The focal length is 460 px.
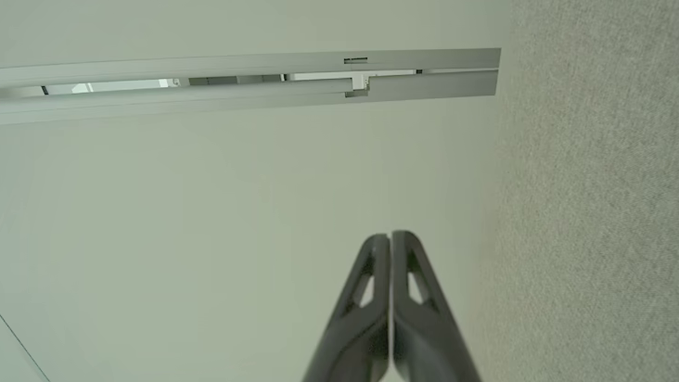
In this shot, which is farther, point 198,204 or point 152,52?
point 198,204

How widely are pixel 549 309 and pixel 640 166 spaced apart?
5.02 inches

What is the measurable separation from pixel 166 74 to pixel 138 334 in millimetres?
603

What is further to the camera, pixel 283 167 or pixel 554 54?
pixel 283 167

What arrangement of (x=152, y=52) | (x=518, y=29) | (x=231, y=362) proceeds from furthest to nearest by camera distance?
1. (x=231, y=362)
2. (x=152, y=52)
3. (x=518, y=29)

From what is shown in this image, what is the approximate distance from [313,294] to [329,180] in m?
0.28

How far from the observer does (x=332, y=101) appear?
0.73 metres

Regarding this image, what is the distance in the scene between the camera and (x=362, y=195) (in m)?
0.83

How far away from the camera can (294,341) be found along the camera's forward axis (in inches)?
40.75

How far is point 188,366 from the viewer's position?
3.541ft

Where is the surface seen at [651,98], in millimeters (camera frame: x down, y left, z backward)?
(-38, -127, -176)

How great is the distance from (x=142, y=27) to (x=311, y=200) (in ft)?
1.23

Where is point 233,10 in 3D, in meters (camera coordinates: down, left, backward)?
(-0.254, 0.148, -0.667)

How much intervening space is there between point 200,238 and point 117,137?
23.0cm

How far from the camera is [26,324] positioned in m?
1.00

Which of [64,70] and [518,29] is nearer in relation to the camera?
[518,29]

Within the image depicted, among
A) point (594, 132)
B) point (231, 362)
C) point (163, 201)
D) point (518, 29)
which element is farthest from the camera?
point (231, 362)

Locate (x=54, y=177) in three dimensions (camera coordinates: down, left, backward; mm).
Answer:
(-22, 487, -814)

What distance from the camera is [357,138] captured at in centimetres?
76.8

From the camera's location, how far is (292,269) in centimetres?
92.2

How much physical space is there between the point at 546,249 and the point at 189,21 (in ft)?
1.95

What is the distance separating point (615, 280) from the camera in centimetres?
20.4

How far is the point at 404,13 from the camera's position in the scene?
66.1 centimetres
